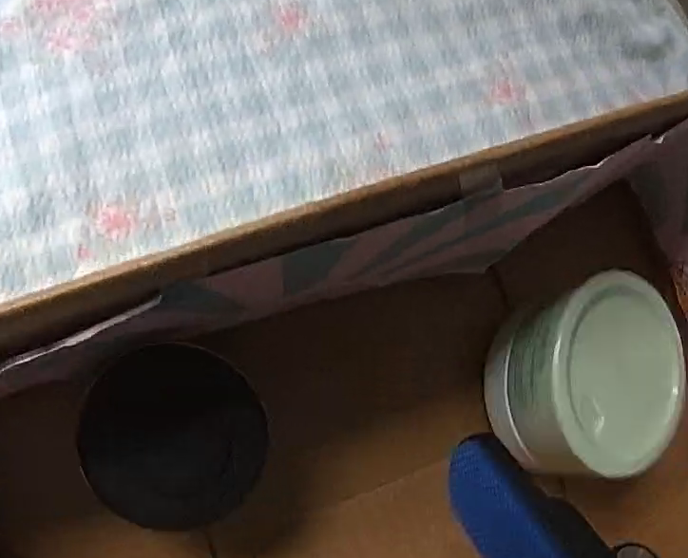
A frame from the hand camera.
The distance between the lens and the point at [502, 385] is 194 mm.
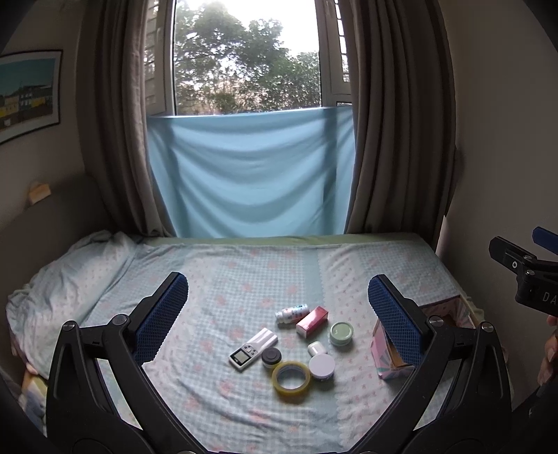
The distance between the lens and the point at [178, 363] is 470 mm.
